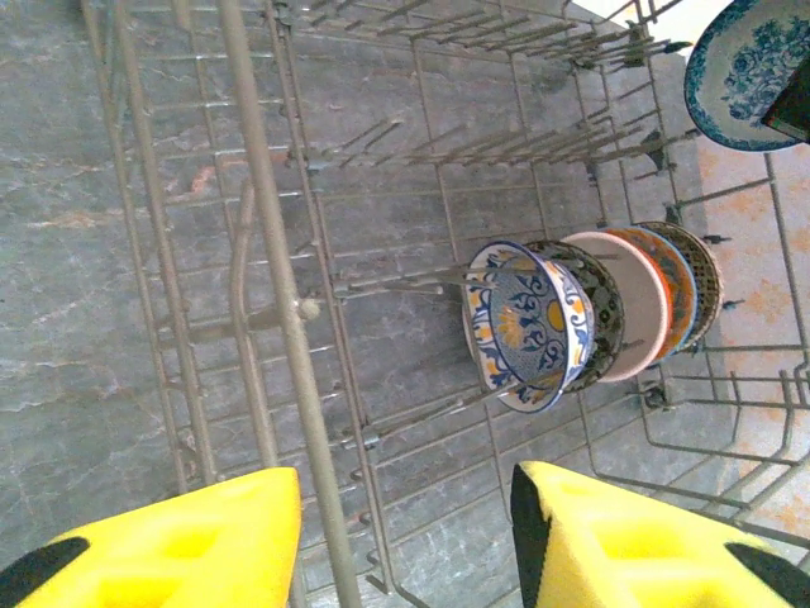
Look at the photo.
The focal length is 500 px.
With a tolerance of 2 inches, is the gripper pointed at the blue-and-white patterned bowl located at column 533, row 313? Reply YES or NO.
Answer:
NO
In this picture, how far from the camera is the blue-and-white patterned bowl located at column 533, row 313? I need it in inches. Use a full sentence.
Answer:
Along the camera's viewing axis, the blue-and-white patterned bowl located at column 533, row 313 is 14.6 inches out.
